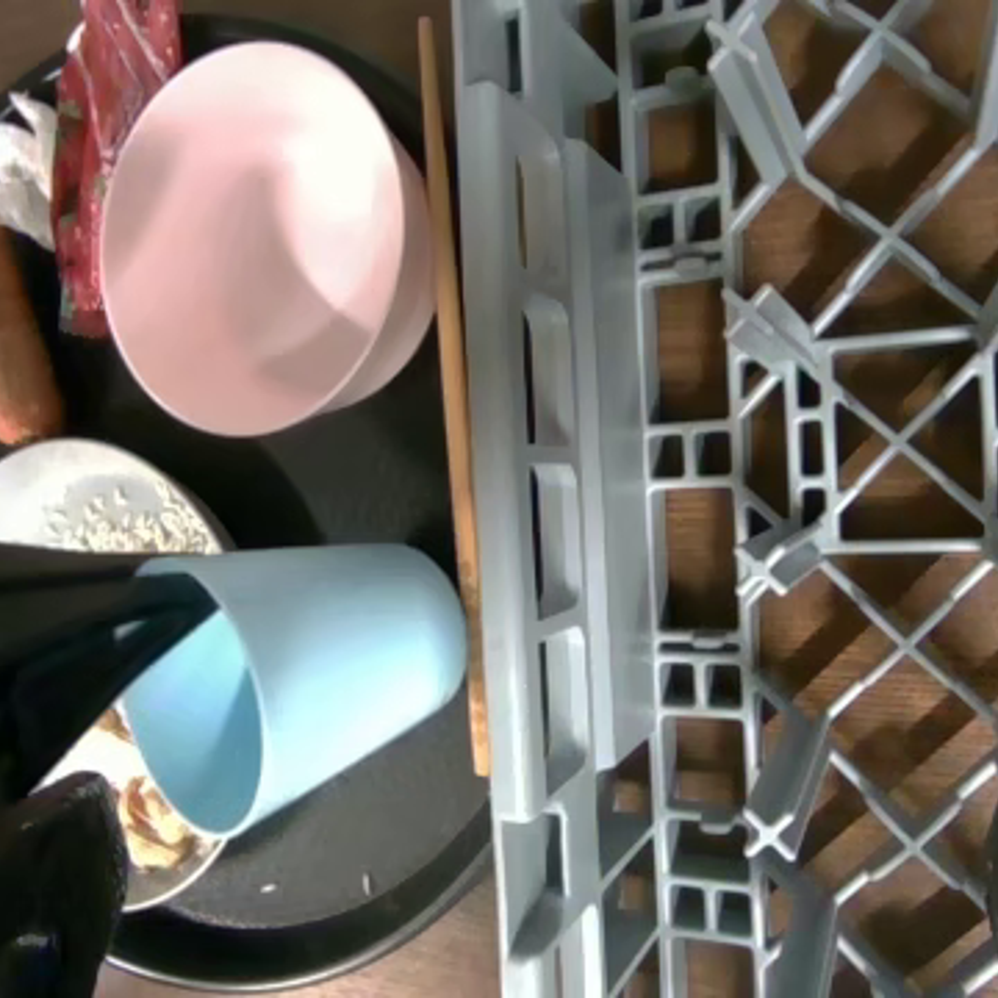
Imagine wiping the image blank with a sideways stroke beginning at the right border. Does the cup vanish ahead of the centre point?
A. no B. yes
A.
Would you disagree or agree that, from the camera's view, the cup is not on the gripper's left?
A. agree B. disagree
B.
